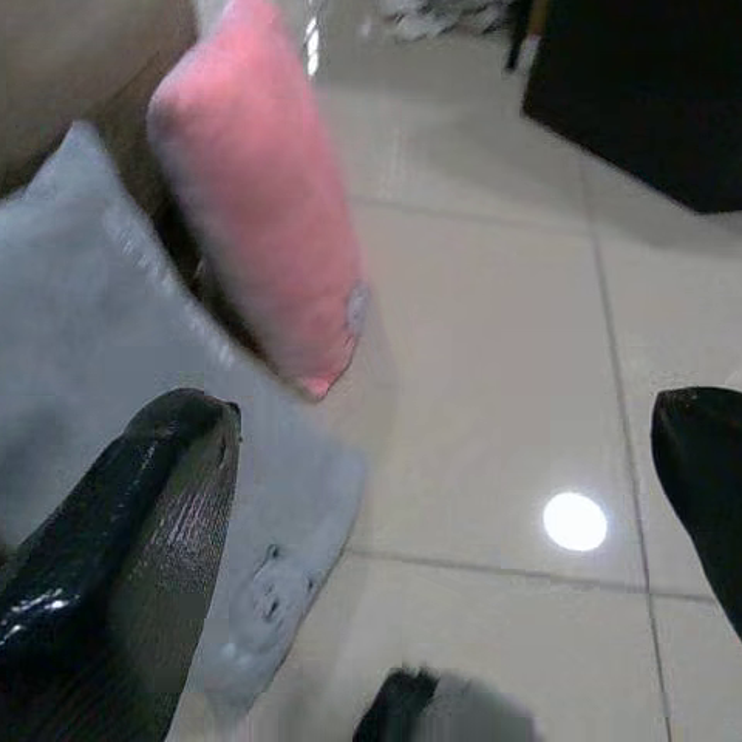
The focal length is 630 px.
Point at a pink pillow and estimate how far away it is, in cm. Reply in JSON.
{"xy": [235, 127], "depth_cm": 48.7}
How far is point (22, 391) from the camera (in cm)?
36.0
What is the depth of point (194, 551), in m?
0.082
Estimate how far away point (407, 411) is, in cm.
72.1
